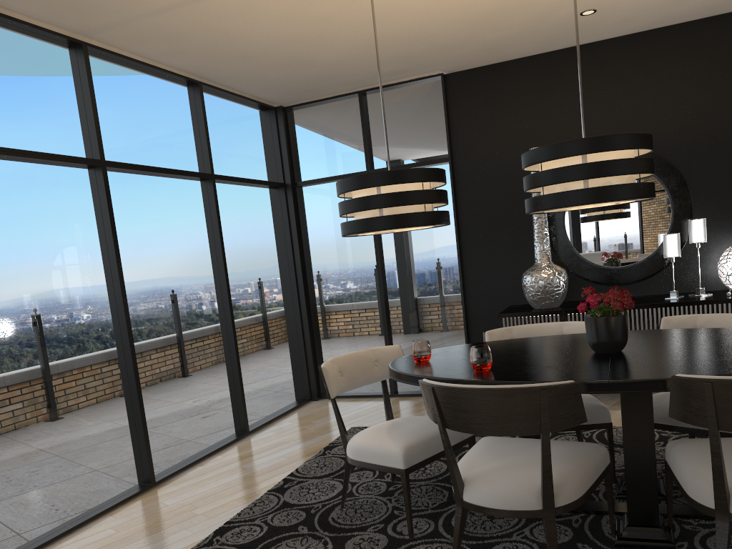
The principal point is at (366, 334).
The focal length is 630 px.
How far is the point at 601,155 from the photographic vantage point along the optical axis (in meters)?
2.55

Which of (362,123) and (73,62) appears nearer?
(73,62)

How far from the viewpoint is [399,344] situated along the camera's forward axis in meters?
5.76

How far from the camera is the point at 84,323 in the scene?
3657mm

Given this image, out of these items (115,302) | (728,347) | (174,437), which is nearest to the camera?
(728,347)

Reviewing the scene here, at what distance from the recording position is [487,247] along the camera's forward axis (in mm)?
5343

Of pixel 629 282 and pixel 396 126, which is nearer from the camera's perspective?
pixel 629 282

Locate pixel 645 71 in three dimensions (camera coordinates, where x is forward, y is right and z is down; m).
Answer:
(4.72, 2.09, -1.97)

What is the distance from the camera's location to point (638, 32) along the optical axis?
4.69m

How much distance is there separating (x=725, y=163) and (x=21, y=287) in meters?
4.73

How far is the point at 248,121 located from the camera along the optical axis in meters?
5.38

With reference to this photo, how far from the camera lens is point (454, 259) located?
5460 mm

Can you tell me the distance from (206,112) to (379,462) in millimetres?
3249

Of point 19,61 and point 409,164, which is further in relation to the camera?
point 409,164

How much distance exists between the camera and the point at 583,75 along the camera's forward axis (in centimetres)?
487

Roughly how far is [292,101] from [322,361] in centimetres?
238

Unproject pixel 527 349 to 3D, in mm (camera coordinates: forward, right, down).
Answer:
(3120, 797, 70)

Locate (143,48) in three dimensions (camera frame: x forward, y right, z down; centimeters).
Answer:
(392, -138, -178)

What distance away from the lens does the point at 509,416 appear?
2249 millimetres

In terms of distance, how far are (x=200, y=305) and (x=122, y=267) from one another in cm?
79

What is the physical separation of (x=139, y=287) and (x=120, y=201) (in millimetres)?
545

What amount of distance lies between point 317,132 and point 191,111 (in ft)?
4.46

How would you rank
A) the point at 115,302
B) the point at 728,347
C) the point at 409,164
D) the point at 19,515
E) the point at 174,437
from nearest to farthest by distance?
the point at 728,347, the point at 19,515, the point at 115,302, the point at 174,437, the point at 409,164
